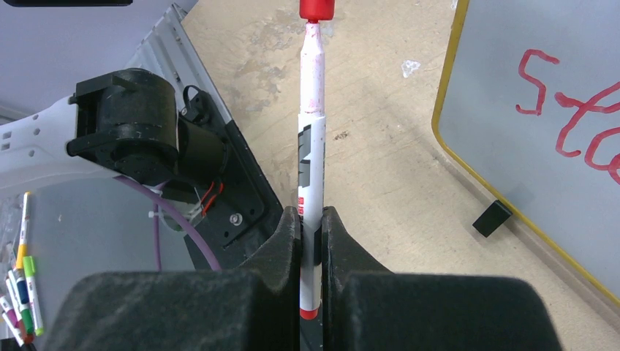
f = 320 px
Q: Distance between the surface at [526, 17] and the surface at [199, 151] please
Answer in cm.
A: Approx. 28.2 cm
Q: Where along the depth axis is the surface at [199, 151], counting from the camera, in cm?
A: Approx. 31.9 cm
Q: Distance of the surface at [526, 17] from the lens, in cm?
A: Approx. 12.9 cm
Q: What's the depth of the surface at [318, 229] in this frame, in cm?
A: Approx. 12.6 cm
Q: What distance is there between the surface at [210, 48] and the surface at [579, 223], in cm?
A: Approx. 44.3 cm
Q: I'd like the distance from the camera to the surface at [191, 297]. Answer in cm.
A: Approx. 3.2 cm
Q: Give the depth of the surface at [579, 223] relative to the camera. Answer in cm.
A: Approx. 16.7 cm
